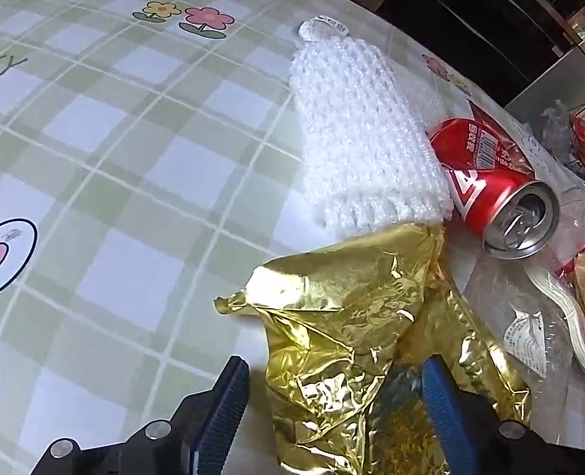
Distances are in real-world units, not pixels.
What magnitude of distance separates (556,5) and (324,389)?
2.499 metres

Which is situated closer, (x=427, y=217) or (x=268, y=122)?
(x=427, y=217)

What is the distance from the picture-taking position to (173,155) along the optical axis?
16.2 centimetres

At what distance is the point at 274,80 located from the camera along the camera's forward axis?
22.4cm

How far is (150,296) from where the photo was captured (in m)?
0.126

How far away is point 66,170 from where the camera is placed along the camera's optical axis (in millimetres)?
135

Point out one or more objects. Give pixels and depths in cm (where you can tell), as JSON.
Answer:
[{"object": "white foam net", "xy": [366, 140]}, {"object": "red soda can", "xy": [498, 187], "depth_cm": 15.8}, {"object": "crumpled gold foil wrapper", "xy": [360, 370], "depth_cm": 10.9}]

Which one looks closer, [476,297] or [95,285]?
[95,285]

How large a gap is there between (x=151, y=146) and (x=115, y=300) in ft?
0.254

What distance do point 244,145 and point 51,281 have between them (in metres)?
0.116

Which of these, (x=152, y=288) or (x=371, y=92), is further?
(x=371, y=92)

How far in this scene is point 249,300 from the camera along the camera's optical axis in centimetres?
13.2

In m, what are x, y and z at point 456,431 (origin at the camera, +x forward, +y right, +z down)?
(0.072, 0.040, 0.048)

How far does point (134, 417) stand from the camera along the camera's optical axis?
0.332 feet

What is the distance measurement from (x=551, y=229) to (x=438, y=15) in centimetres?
189.2

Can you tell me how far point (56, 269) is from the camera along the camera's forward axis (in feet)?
0.375

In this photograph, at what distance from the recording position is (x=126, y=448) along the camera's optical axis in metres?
0.064

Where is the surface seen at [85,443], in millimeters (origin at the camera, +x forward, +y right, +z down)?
(89, -73, 66)
